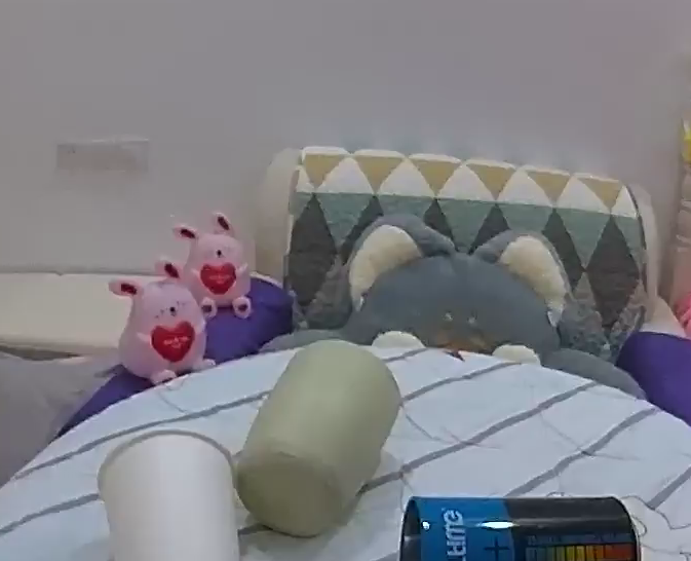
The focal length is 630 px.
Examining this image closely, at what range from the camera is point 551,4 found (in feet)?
3.700

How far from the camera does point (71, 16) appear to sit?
1299mm

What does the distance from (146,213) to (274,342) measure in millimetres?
622

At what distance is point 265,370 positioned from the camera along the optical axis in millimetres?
512

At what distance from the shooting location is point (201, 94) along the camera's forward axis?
1.316m

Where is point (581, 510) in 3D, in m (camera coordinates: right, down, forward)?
(0.114, 0.100, 0.268)

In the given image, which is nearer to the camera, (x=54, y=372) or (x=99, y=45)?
(x=54, y=372)

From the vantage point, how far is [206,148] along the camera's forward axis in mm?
1356

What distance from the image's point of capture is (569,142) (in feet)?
3.978

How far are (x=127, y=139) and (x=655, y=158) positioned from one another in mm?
1144

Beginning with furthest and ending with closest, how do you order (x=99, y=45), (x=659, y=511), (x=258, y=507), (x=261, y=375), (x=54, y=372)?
(x=99, y=45) → (x=54, y=372) → (x=261, y=375) → (x=659, y=511) → (x=258, y=507)

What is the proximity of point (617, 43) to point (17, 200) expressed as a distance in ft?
4.742

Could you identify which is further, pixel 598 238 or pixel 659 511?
pixel 598 238

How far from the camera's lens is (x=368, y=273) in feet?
3.473

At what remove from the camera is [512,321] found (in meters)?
0.976

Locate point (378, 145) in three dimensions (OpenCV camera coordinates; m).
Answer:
(0.073, -0.279, 1.290)

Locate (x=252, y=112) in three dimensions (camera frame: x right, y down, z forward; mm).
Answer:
(-186, -362, 1312)

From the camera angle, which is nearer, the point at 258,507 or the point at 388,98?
the point at 258,507

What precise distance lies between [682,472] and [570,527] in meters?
0.205

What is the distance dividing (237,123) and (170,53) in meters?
0.219

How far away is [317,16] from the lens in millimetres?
1225

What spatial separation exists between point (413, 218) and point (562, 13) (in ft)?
1.762

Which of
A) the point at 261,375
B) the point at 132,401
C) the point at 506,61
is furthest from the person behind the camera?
the point at 506,61
